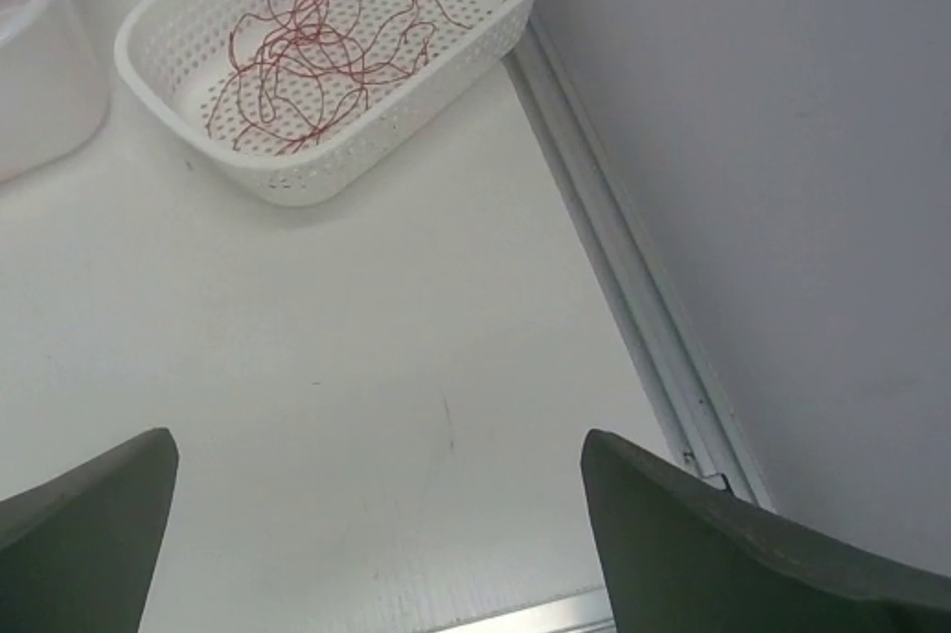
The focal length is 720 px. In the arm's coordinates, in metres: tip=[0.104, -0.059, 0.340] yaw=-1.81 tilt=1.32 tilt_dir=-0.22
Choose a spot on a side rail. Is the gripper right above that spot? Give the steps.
Side rail: pixel (633, 291)
Where the gripper would land: (416, 607)
Offset right in the picture: about 0.168 m
Offset up in the picture: about 0.225 m
Picture right, in the arm's axes = (cos(yaw), sin(yaw)) = (cos(-1.81), sin(-1.81)) = (-0.237, -0.972)
Picture up, in the arm's axes = (-sin(yaw), cos(yaw)) = (0.972, -0.237)
Move = offset right * picture right + offset up * picture up = 0.168 * (-0.237, -0.972) + 0.225 * (0.972, -0.237) = (0.179, -0.217) m
Goal = tip + move = (0.104, -0.059) + (0.179, -0.217) = (0.283, -0.276) m
Distance to move = sqrt(0.179^2 + (-0.217)^2) = 0.281 m
Lined up (within 0.02 m)? 0.281 >= 0.02, so no
